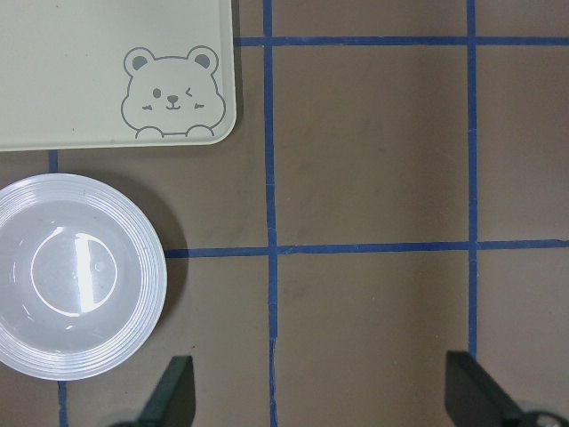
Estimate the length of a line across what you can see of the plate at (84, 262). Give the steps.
Physical size ≈ 21.9 cm
Edge pixels: (83, 176), (83, 377)
Apparent size = 377 - 176 = 201 px
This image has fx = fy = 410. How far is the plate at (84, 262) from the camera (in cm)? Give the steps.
Depth = focal length * physical size / apparent size = 410 * 21.9 / 201 = 44.7 cm
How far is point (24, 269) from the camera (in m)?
0.458
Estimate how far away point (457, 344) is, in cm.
49.4
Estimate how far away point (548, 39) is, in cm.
48.0
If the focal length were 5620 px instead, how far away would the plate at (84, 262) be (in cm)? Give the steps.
Depth = focal length * physical size / apparent size = 5620 * 21.9 / 201 = 612.3 cm
